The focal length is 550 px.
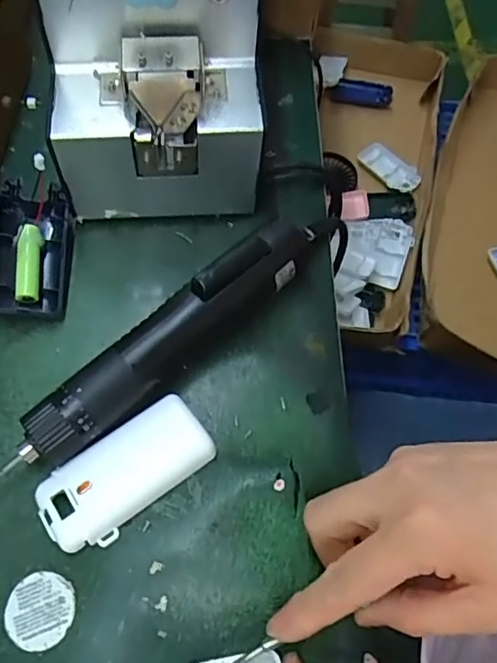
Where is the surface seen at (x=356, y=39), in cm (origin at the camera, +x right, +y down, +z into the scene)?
(16.9, -46.4, 87.8)

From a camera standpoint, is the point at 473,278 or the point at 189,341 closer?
the point at 189,341

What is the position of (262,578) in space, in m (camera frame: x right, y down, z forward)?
(0.006, 0.122, 0.272)

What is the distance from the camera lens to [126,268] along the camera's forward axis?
1.172 ft

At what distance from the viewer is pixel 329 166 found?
83.7cm

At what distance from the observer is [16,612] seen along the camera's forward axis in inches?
10.30

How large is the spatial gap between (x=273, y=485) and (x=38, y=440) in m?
0.124

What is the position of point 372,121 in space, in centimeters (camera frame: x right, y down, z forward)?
(19.3, -33.1, 87.3)

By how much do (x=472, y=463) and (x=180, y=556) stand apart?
0.145 meters

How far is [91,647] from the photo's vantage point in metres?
0.257

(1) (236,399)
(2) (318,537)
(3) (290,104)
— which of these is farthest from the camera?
(3) (290,104)

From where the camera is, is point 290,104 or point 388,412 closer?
point 290,104

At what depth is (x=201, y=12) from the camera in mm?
301

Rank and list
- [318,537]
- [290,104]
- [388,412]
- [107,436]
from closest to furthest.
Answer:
[318,537] < [107,436] < [290,104] < [388,412]

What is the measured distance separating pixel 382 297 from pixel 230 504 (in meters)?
0.503

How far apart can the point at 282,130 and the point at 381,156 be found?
0.471m

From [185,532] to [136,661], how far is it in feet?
0.202

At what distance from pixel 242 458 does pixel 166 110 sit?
198 millimetres

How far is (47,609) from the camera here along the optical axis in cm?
26.2

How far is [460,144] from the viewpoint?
850 mm

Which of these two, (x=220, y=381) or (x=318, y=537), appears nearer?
(x=318, y=537)

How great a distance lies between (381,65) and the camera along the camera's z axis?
2.966 feet

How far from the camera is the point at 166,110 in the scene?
0.304 meters
